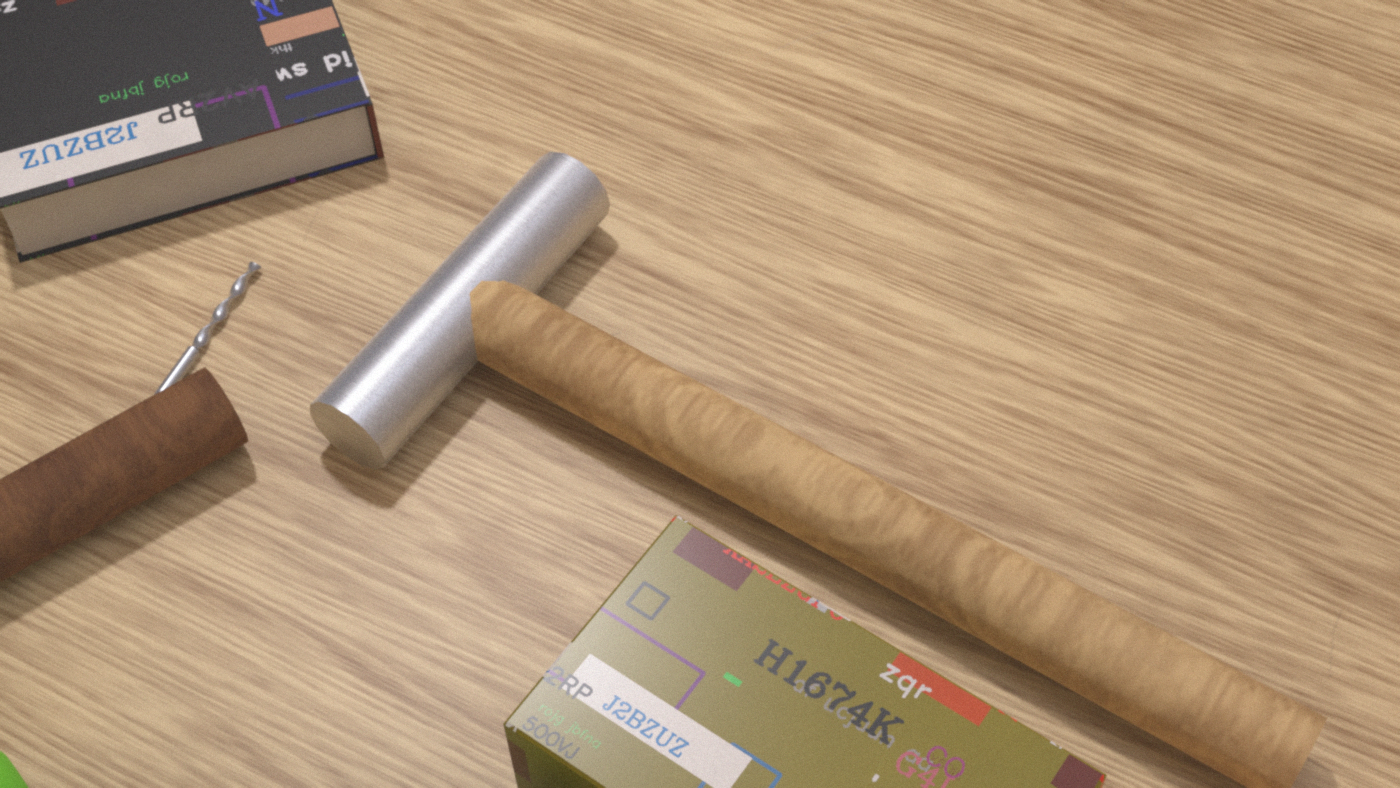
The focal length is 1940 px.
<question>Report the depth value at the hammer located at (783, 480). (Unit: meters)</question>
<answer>0.522 m</answer>
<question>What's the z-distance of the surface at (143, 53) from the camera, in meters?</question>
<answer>0.613 m</answer>
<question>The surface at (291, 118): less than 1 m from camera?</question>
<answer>Yes</answer>
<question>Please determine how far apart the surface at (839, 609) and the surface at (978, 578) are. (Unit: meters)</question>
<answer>0.043 m</answer>
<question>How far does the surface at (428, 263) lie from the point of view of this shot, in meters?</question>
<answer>0.597 m</answer>
